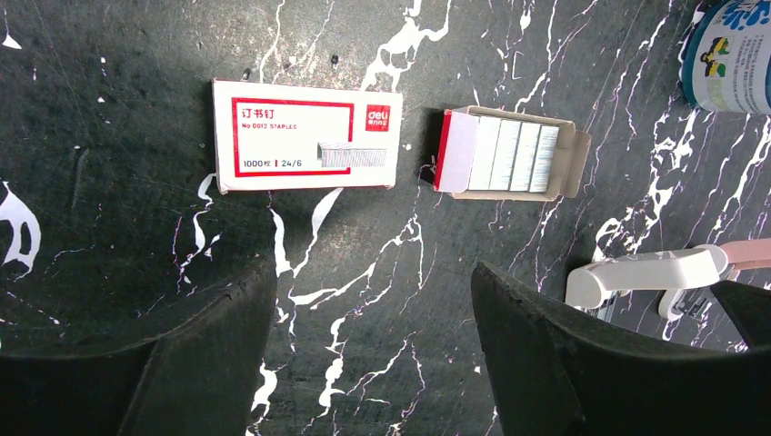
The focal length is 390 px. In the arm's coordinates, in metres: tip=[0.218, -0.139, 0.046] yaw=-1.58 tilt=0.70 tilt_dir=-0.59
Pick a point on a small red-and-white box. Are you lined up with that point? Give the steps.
Small red-and-white box: pixel (304, 136)
Spot straight below the gripper: (342, 240)
Gap right in the picture ≈ -0.019 m
Gap up in the picture ≈ 0.049 m
Picture right, in the arm's axes = (cos(yaw), sin(yaw)) = (cos(-1.58), sin(-1.58)) = (-0.009, -1.000)
Picture up, in the arm's axes = (-sin(yaw), cos(yaw)) = (1.000, -0.009)
Move = gap right × picture right + gap up × picture up = -0.019 × (-0.009, -1.000) + 0.049 × (1.000, -0.009) = (0.049, 0.019) m
Goal = tip + move = (0.218, -0.139) + (0.049, 0.019) = (0.267, -0.120) m
Distance to move = √(0.049² + 0.019²) = 0.053 m
Lined up (within 0.02 m)? 0.053 ≥ 0.02, so no
